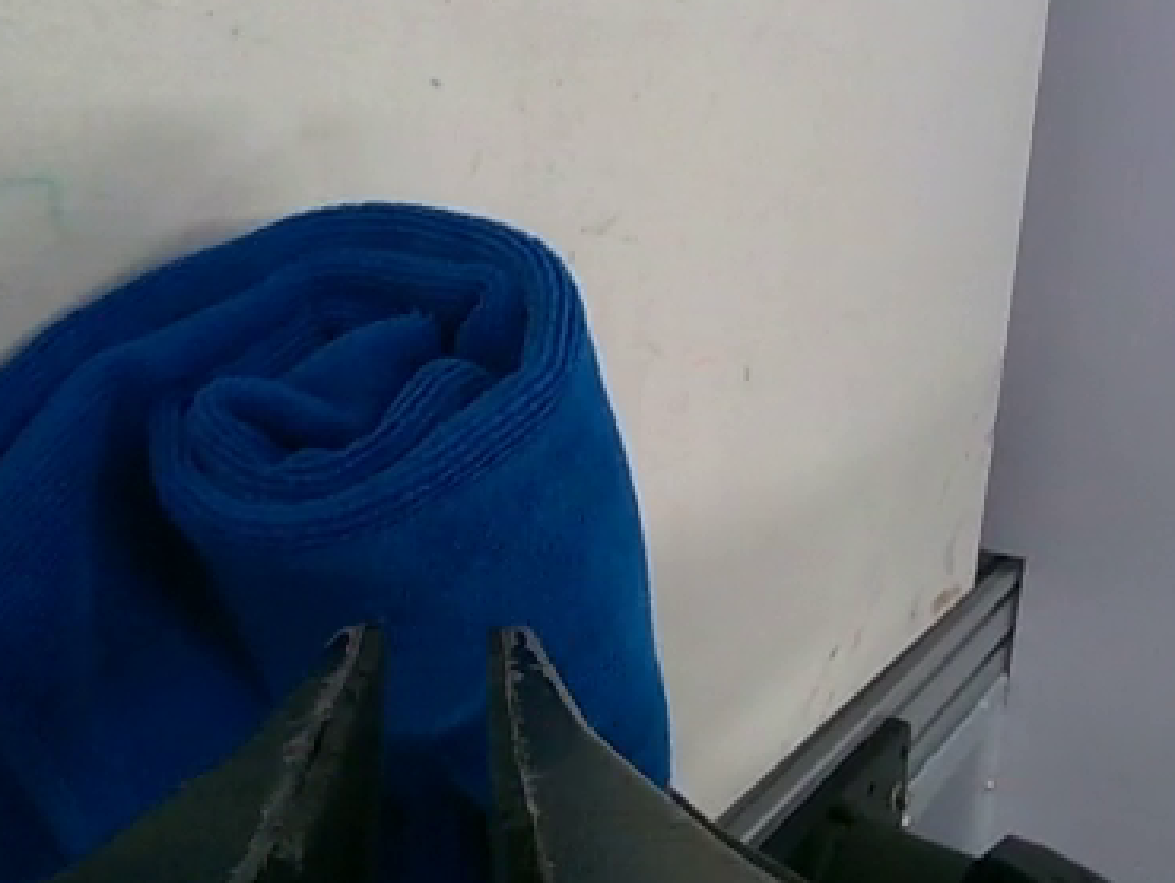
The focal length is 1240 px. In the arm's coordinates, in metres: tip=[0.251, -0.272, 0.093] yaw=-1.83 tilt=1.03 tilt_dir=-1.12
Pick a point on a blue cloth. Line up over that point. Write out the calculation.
Blue cloth: at (328, 424)
Where the gripper would land: (222, 565)
Error right in the image: about 0.018 m
Error up in the image: about 0.017 m
Image right, in the arm's axes = (cos(yaw), sin(yaw)) = (cos(-1.83), sin(-1.83)) = (-0.256, -0.967)
Image up, in the arm's axes = (-sin(yaw), cos(yaw)) = (0.967, -0.256)
Move = error right * image right + error up * image up = 0.018 * (-0.256, -0.967) + 0.017 * (0.967, -0.256) = (0.012, -0.022) m
Target = tip + move = (0.251, -0.272) + (0.012, -0.022) = (0.263, -0.294) m
Distance to move = sqrt(0.012^2 + (-0.022)^2) = 0.025 m
Already lined up (within 0.02 m)? 0.025 >= 0.02, so no
